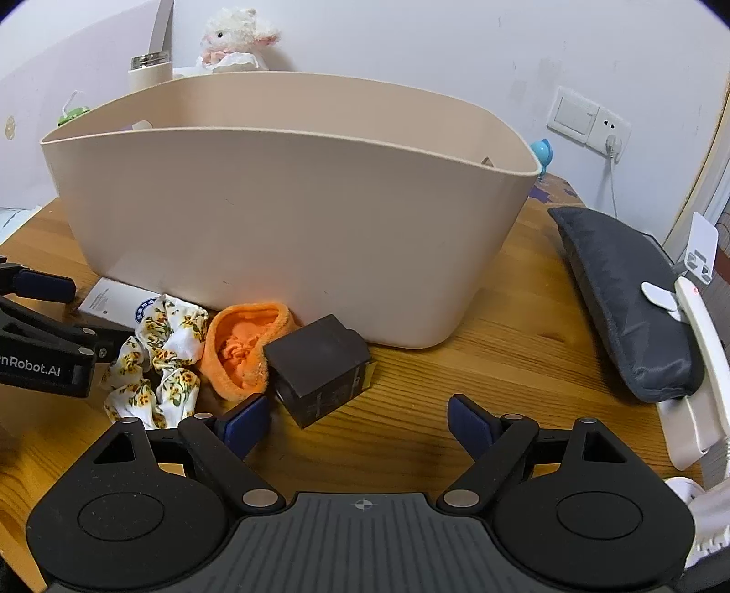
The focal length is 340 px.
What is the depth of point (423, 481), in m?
0.146
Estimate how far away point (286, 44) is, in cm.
47.5
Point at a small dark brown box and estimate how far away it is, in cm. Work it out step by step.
Pixel: (319, 370)
Endpoints: (275, 393), (364, 339)
Span in the image = √((364 - 275)² + (393 - 339)²) = 104 px
Real span ≈ 4.9 cm
Depth = focal length · real span / span in the image = 340 · 4.9 / 104 = 16.0 cm
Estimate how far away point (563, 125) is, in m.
0.474
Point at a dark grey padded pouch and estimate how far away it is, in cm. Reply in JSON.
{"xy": [625, 292], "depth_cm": 20.7}
